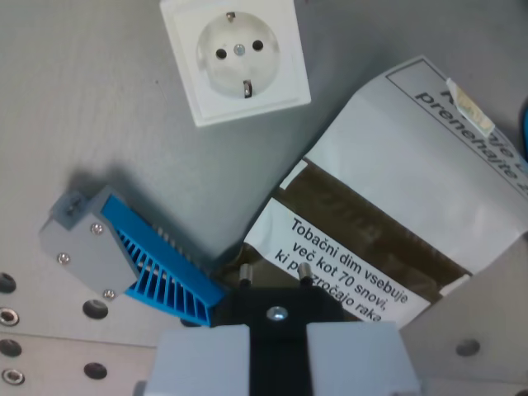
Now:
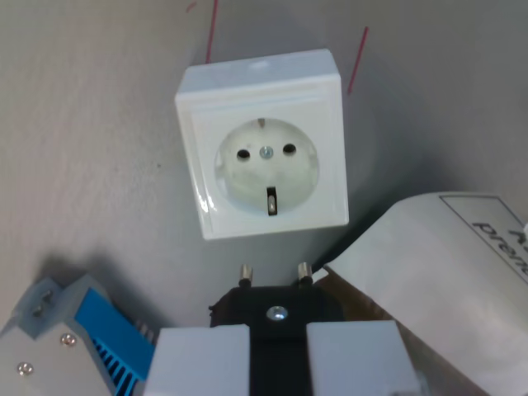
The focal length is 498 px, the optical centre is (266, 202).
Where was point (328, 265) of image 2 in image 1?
[307, 156]
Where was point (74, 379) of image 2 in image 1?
[105, 265]
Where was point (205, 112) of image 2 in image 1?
[184, 12]
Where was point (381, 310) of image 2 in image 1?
[355, 194]
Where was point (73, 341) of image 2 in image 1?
[100, 229]
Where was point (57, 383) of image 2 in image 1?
[91, 269]
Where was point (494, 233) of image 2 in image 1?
[432, 100]
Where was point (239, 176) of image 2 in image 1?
[220, 73]
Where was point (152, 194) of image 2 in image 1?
[153, 108]
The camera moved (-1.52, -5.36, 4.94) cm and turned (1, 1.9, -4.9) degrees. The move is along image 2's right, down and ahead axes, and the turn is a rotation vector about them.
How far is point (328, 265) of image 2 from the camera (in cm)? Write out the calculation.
Same point in image 1: (307, 156)
Lens distortion: small
Corrected for the turn = (307, 156) rotated by (-1, -1.9, 4.9) degrees = (294, 168)
Disparity in y = 168 - 265 = -97 px
Pixels from centre = 168 - 202 = -34 px
Depth = (focal length · move down - pixels from centre · move ahead) / disparity = (498 · (-5.36) - (-34) · 4.94) / (-97) = (-2669.28 - (-167.96)) / (-97) = -2501.32 / (-97) = 25.8 cm
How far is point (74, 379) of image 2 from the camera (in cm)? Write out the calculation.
Same point in image 1: (105, 265)
Lens distortion: small
Corrected for the turn = (105, 265) rotated by (-1, -1.9, 4.9) degrees = (81, 260)
Disparity in y = 260 - 379 = -119 px
Pixels from centre = 260 - 202 = 58 px
Depth = (focal length · move down - pixels from centre · move ahead) / disparity = (498 · (-5.36) - 58 · 4.94) / (-119) = (-2669.28 - 286.52) / (-119) = -2955.8 / (-119) = 24.8 cm
